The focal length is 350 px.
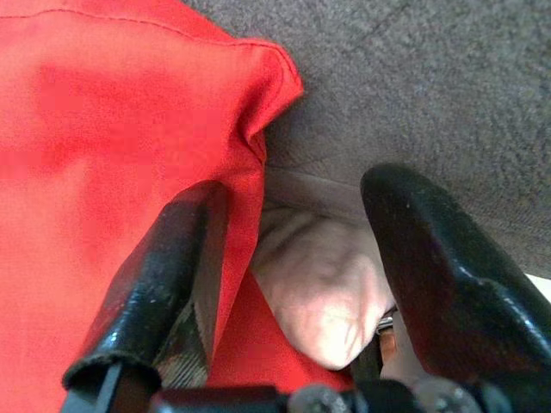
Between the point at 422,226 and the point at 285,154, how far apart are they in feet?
0.193

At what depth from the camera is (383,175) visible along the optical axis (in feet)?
0.271

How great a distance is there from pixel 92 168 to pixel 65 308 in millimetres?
55

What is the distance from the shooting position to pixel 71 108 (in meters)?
0.103

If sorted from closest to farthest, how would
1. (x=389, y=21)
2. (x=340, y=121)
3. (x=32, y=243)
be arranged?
(x=389, y=21), (x=340, y=121), (x=32, y=243)

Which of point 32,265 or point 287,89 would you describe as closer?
point 287,89

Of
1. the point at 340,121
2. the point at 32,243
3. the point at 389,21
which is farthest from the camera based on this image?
the point at 32,243

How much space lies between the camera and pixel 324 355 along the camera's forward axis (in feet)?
0.580

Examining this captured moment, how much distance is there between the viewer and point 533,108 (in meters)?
0.075

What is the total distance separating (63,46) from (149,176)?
42 millimetres

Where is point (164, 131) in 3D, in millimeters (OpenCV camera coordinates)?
(-32, -21, 101)

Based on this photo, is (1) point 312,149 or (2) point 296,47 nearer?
(2) point 296,47

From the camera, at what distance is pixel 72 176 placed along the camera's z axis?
11.4 cm

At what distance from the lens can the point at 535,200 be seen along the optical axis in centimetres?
9.3

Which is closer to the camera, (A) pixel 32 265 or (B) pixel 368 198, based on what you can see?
(B) pixel 368 198

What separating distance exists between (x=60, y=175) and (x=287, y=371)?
0.447ft

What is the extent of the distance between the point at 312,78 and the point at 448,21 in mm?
32

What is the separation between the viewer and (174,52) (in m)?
0.087

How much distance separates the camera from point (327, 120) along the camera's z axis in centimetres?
9.8

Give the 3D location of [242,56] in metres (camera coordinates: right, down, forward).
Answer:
(-0.007, -0.035, 0.083)

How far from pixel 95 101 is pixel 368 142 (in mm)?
80

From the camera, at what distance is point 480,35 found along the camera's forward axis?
0.221 feet

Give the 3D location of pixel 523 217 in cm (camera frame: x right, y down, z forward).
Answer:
(7.3, 0.4, 9.8)
